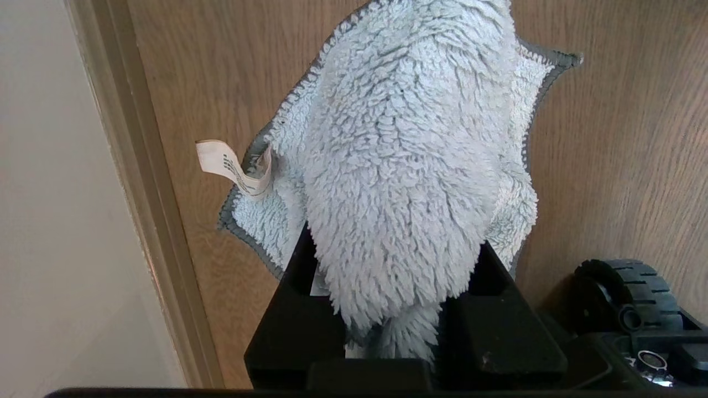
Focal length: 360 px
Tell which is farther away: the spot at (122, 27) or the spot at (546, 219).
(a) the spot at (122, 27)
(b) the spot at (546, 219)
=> (b) the spot at (546, 219)
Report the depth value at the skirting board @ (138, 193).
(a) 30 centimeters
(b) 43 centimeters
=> (b) 43 centimeters
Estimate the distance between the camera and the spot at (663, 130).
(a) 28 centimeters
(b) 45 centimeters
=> (b) 45 centimeters
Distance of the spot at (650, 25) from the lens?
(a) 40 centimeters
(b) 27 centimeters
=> (a) 40 centimeters
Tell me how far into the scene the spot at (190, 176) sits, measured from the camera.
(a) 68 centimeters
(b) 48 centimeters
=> (b) 48 centimeters
